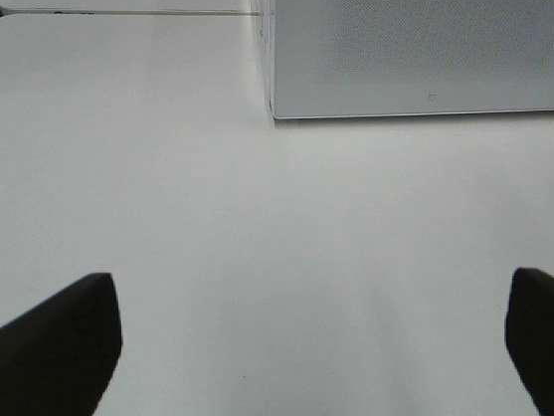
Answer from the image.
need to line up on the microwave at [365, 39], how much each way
5.2 cm right, 3.1 cm up
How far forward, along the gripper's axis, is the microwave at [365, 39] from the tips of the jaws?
around 38.1 cm
